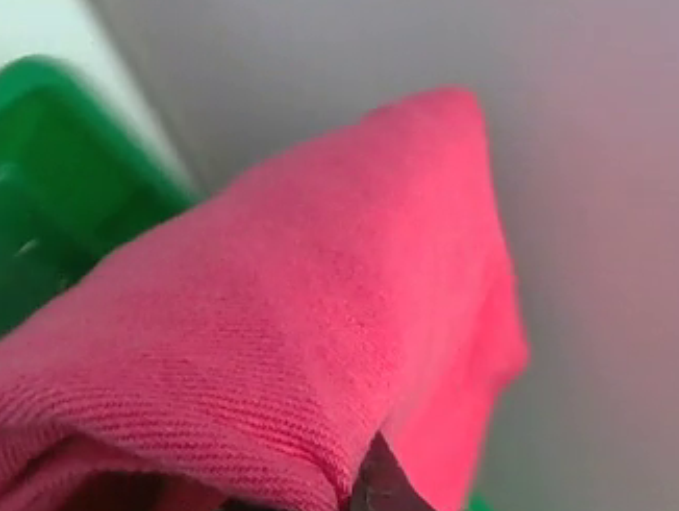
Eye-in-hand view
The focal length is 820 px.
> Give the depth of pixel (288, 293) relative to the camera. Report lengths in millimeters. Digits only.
129
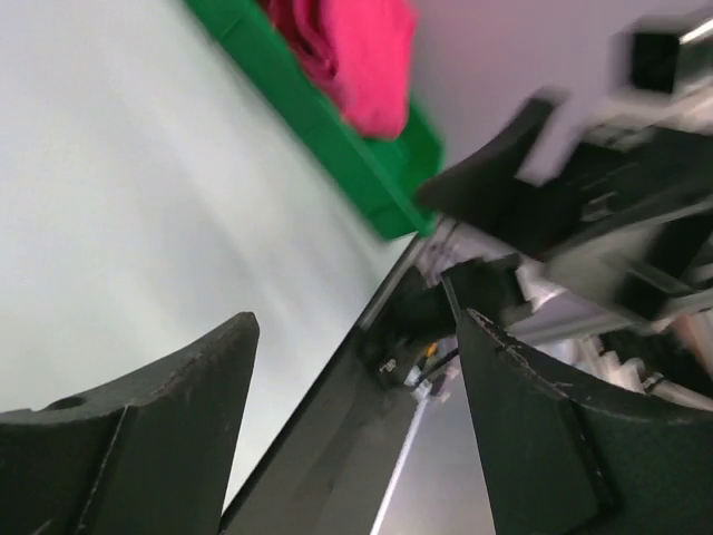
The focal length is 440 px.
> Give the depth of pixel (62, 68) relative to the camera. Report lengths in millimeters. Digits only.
295
